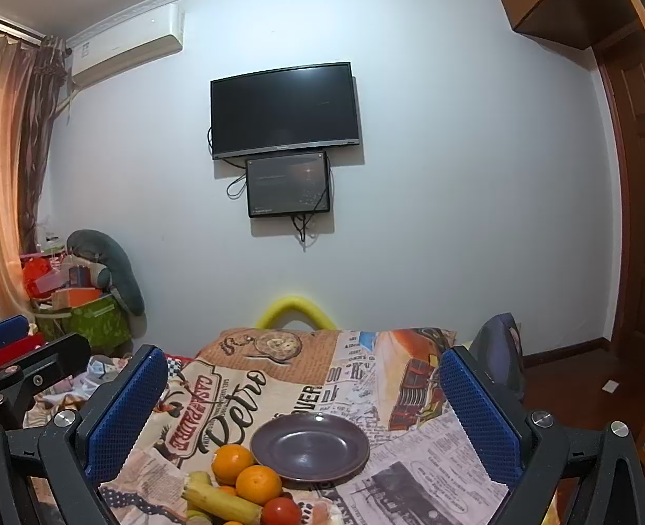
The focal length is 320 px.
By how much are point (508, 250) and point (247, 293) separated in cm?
140.5

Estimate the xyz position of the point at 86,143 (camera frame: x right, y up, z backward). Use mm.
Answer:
(-1500, 769, -1569)

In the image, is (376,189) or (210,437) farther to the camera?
(376,189)

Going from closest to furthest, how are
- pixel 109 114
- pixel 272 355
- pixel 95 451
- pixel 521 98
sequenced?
pixel 95 451 < pixel 272 355 < pixel 521 98 < pixel 109 114

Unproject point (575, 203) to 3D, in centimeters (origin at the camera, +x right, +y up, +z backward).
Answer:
(151.2, 34.1, -147.1)

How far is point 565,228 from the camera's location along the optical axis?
149.6 cm

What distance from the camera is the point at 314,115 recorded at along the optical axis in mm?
1428

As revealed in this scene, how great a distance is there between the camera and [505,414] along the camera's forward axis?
7.4 centimetres

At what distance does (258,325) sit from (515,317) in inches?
56.10

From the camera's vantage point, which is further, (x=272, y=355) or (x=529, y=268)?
(x=529, y=268)

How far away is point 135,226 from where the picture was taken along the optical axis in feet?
5.297

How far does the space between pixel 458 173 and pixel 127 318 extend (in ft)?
6.669

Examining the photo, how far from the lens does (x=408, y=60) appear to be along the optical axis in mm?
1425

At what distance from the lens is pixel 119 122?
5.064ft

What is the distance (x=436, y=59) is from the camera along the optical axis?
1.414 meters

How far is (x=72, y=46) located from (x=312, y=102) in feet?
6.290

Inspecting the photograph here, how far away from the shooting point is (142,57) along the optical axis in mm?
1451

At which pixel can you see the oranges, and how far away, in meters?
[232, 463], 0.389 meters
